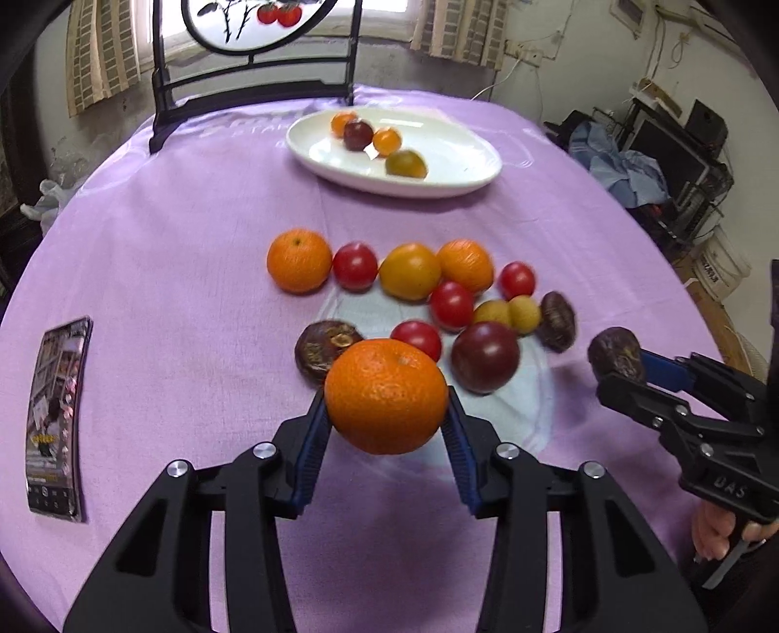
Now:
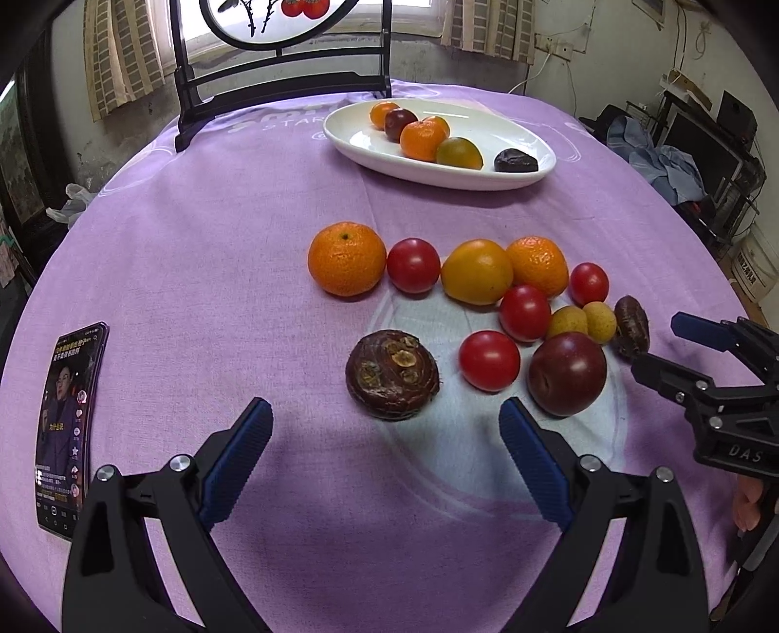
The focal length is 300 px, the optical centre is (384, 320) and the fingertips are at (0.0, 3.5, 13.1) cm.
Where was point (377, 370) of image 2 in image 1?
[318, 348]
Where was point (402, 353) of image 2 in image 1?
[340, 336]
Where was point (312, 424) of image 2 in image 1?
[269, 397]
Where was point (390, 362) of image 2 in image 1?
[329, 343]
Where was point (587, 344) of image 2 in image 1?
[502, 331]
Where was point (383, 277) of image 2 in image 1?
[330, 276]
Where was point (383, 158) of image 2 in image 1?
[336, 169]
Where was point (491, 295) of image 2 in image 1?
[420, 291]
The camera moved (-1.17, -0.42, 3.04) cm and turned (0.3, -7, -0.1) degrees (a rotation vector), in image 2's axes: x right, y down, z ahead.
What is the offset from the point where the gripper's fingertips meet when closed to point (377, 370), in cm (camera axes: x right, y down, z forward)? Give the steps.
Same point in image 1: (318, 348)
Lens distortion: small
Corrected for the turn = (318, 348) rotated by (-0.3, 7, 0.1) degrees = (356, 349)
Parallax in x = 356 - 377 = -21 px
Pixels from centre = 356 - 384 = -28 px
Depth = (focal length × move right - pixels from centre × move ahead) / parallax = (300 × (-1.17) - (-28) × 3.04) / (-21) = (-351 - (-85.12)) / (-21) = -265.88 / (-21) = 12.7 cm
Right of the camera = (x - centre x) × depth / focal length = (377 - 384) × 12.7 / 300 = -0.3 cm
Down from the camera = (y - centre y) × depth / focal length = (370 - 320) × 12.7 / 300 = 2.1 cm
From the fingertips = (right, down, depth) - fingertips = (-0.3, 2.1, 12.7) - (0.0, 3.5, 13.1) = (-0.3, -1.4, -0.4) cm
Between the fingers? maybe
